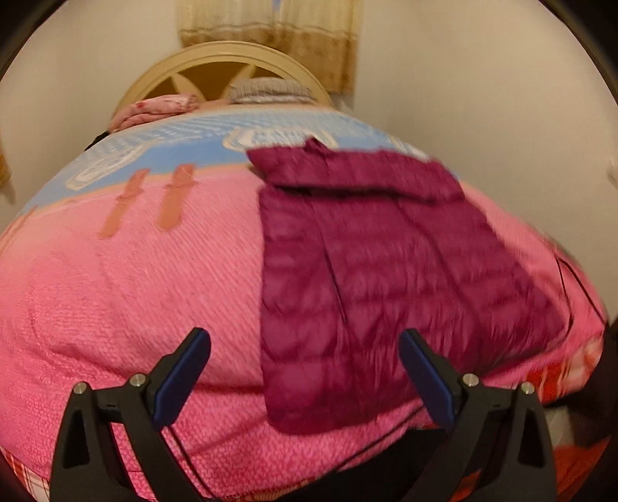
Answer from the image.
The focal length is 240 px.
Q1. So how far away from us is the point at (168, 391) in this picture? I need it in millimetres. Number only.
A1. 63

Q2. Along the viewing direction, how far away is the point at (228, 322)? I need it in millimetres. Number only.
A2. 215

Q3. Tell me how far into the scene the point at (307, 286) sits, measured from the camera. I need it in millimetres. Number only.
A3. 225

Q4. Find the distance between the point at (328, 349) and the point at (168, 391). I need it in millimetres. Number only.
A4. 141

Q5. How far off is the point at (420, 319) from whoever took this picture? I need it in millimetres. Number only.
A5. 200

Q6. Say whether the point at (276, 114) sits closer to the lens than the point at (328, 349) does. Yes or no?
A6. no

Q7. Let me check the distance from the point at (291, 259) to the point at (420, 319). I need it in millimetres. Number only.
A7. 145

